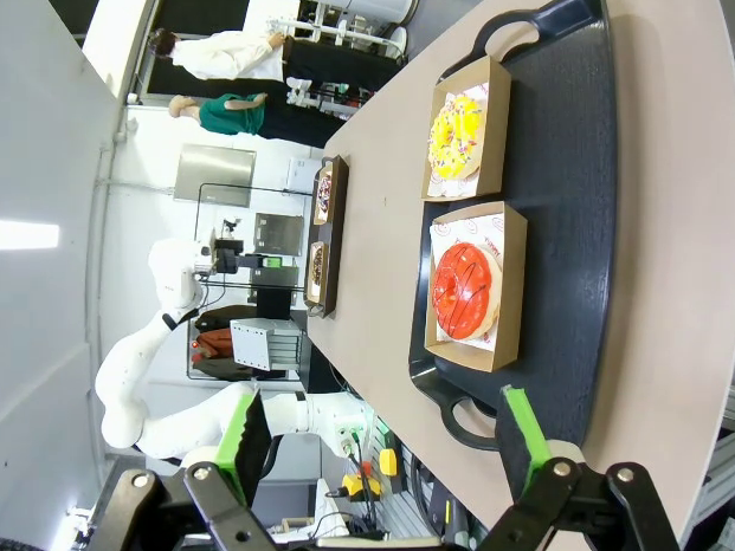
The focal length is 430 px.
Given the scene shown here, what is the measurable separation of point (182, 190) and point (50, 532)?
3.524m

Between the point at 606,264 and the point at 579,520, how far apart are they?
0.230m

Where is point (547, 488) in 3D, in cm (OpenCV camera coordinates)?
(4.0, 4.7, 8.1)

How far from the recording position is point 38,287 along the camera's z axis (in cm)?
258.9

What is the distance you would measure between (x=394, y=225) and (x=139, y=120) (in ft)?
14.612

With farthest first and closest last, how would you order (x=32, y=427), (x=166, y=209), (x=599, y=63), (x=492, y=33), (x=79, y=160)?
1. (x=166, y=209)
2. (x=79, y=160)
3. (x=32, y=427)
4. (x=492, y=33)
5. (x=599, y=63)

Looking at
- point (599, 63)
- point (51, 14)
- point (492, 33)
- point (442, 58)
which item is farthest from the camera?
point (51, 14)

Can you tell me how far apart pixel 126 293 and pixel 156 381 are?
3.367ft

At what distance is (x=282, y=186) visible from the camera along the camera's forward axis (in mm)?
4391

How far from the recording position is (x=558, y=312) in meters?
0.321

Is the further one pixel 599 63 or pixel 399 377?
pixel 399 377

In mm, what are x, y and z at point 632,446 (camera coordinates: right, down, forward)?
(180, 116, 237)

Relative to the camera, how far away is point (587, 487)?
8.5cm

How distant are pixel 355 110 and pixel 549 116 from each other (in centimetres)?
304.4

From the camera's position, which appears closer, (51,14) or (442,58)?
(442,58)

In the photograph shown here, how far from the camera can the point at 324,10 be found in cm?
281.6

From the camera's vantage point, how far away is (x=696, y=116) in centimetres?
20.2

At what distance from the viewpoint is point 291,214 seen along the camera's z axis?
14.562ft

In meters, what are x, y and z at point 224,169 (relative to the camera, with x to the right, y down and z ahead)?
(-1.495, -1.108, 4.233)

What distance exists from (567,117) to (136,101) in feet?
16.291

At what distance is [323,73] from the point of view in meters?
2.327

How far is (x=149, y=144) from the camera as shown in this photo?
4031 mm

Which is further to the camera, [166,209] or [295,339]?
[166,209]
